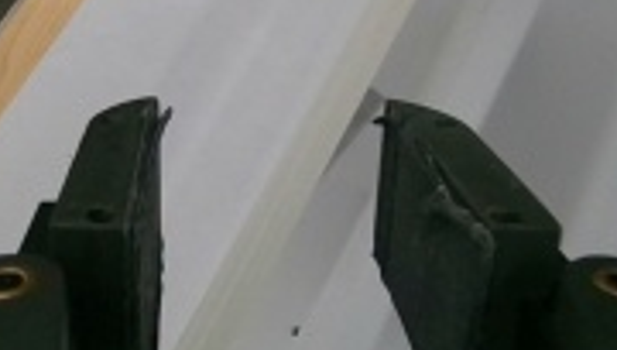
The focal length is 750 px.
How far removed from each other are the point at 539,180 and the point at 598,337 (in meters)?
0.271

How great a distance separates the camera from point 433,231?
90mm

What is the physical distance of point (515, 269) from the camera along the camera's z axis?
79 mm

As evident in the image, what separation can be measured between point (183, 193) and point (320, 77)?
8.9 centimetres

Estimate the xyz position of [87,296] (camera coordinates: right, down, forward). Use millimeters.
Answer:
(-23, 13, 76)

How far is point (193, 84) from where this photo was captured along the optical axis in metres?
0.385

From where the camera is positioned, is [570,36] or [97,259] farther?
[570,36]

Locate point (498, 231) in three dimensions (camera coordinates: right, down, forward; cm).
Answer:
(1.8, 0.5, 7.8)

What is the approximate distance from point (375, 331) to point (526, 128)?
0.362ft

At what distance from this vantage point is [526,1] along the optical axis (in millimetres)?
369

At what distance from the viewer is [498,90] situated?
351mm

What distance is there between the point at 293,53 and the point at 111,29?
110mm

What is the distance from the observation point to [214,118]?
1.224 ft

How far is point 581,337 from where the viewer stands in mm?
71

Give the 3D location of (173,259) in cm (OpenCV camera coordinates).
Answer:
(-6.4, 3.9, 34.4)

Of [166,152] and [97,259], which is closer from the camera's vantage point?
[97,259]

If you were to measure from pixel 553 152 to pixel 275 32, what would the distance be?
147mm

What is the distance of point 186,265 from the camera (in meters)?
0.341

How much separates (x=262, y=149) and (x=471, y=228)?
282 millimetres

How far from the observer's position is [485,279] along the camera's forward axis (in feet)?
0.262
